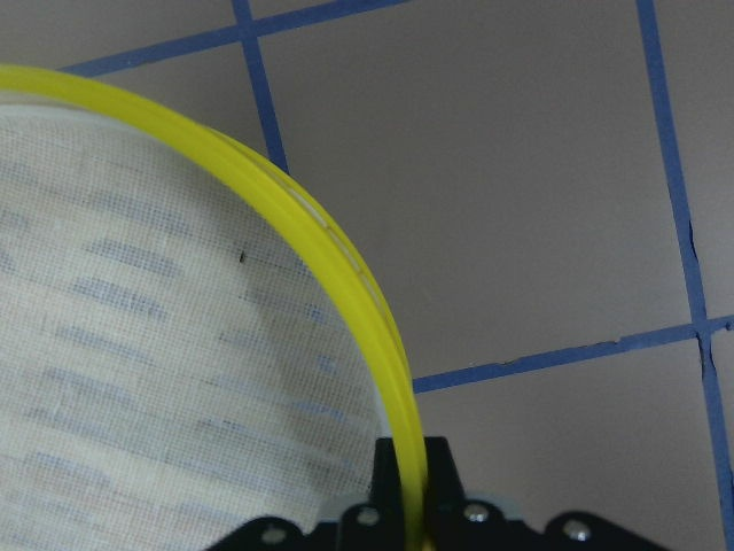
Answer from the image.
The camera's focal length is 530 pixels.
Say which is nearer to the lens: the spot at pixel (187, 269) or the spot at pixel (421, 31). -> spot at pixel (187, 269)
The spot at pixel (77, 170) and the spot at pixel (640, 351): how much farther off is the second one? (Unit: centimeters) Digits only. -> 17.5
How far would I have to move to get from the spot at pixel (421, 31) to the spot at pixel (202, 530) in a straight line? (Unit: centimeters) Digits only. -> 28.3
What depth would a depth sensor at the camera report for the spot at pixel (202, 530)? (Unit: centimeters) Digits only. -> 18.3
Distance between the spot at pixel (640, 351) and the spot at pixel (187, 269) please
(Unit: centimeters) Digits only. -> 28.6
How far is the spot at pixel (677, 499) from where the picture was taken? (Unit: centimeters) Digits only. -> 34.5
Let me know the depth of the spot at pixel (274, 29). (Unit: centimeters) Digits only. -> 31.9
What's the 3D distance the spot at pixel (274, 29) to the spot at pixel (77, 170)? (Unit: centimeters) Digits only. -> 19.9
